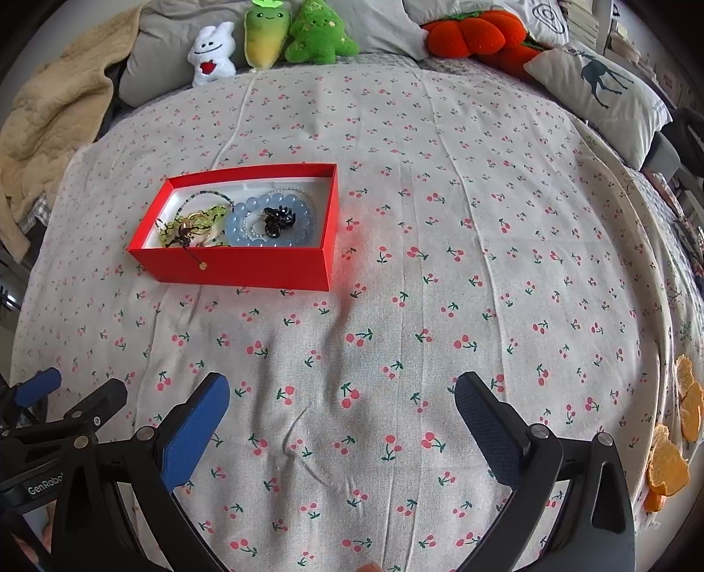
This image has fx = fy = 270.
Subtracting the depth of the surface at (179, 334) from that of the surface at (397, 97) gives 0.124 meters.
